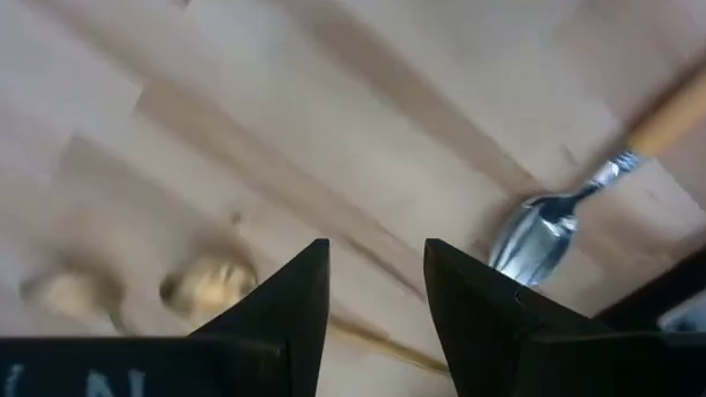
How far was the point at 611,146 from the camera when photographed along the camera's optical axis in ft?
0.594

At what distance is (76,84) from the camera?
0.600 ft

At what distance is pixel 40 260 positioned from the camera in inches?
9.37

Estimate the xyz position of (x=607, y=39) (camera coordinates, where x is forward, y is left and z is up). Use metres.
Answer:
(0.160, -0.108, 0.068)

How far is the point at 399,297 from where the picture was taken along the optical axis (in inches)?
9.20

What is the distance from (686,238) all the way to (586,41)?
0.409 ft

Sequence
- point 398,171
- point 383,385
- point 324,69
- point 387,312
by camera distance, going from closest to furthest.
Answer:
point 324,69 → point 398,171 → point 387,312 → point 383,385

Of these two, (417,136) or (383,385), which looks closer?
(417,136)

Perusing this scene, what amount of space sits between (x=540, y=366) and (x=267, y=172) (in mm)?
164

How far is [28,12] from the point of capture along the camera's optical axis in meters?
0.168

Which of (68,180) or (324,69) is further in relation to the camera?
(68,180)

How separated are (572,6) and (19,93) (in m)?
0.262

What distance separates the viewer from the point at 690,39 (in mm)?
158

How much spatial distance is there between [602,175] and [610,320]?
95mm

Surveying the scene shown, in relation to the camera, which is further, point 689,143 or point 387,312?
point 387,312

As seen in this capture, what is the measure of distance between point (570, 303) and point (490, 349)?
0.618 feet

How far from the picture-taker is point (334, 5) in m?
0.160

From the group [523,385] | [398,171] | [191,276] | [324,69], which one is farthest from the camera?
[191,276]

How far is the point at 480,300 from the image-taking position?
0.249 feet

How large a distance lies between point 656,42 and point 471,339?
0.530 feet

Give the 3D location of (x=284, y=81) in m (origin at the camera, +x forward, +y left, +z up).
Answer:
(0.177, 0.032, 0.055)

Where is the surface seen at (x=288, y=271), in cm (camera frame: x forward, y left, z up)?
(8.3, 1.4, -1.6)

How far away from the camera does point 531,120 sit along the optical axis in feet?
0.585
